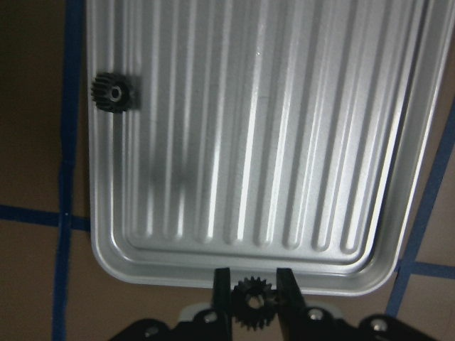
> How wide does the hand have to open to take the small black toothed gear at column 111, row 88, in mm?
It measures about 22 millimeters.
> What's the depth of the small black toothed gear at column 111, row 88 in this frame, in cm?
It's about 18.3 centimeters away.
